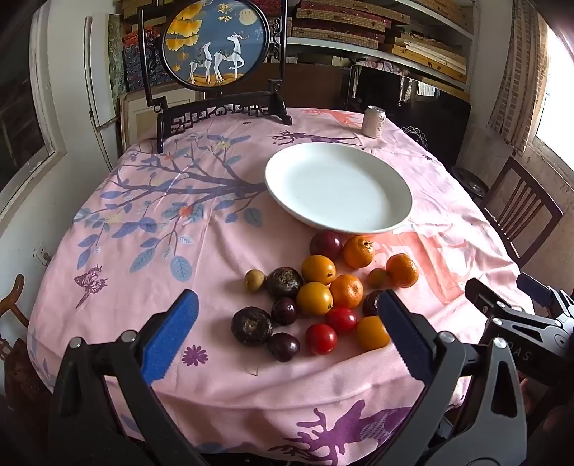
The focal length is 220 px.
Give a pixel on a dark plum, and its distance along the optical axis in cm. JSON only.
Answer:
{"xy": [325, 245], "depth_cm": 25.4}

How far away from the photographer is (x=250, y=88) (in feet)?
3.587

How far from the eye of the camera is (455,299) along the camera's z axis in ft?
0.749

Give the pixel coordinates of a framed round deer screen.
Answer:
(215, 43)

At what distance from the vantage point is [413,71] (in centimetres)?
105.5

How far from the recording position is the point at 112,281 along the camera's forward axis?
0.219 metres

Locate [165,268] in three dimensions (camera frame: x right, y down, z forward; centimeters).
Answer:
(-15.3, 5.2, 24.4)

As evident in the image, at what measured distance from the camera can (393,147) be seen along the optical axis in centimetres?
51.4

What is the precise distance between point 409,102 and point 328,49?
1.993 ft

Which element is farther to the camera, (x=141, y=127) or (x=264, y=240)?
(x=141, y=127)

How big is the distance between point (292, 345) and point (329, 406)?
0.069 metres

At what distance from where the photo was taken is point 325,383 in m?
0.154

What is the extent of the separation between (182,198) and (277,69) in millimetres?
1111

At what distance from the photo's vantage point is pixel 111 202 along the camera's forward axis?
0.330m

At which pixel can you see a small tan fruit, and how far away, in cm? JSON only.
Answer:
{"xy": [255, 280], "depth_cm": 22.7}

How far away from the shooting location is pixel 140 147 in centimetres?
48.0

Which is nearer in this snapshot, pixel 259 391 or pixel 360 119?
pixel 259 391

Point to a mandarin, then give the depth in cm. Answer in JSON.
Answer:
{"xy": [359, 251], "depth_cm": 24.9}

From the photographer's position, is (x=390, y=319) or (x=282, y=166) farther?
(x=282, y=166)

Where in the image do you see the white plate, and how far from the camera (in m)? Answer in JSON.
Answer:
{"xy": [395, 215], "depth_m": 0.321}

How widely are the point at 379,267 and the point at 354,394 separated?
0.165 meters

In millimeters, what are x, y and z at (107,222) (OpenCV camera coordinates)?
(-316, -9, 292)

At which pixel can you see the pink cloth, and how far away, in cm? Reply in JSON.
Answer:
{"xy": [144, 222], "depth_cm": 29.9}
